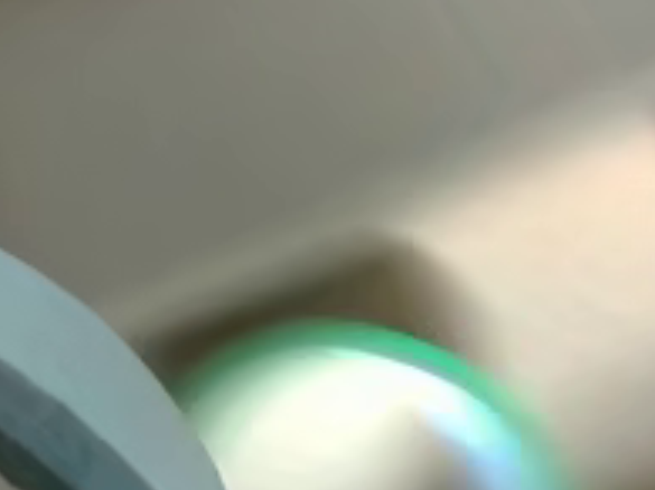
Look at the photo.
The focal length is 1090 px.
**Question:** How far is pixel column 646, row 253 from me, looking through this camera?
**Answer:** 29.9 cm

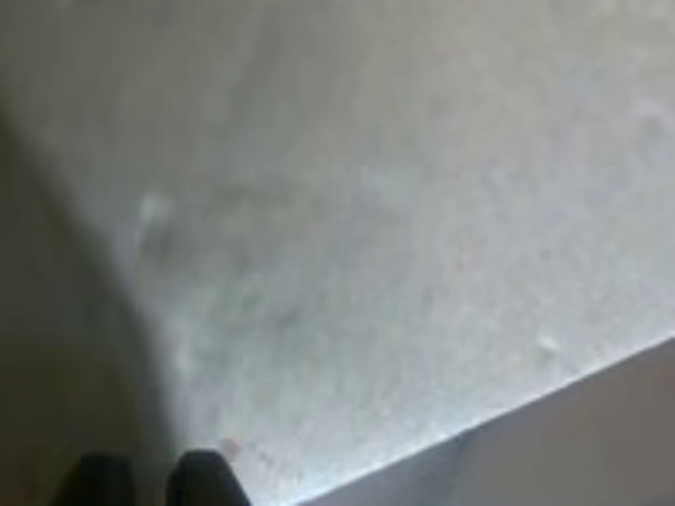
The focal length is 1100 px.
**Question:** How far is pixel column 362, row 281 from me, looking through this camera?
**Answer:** 11.3 cm

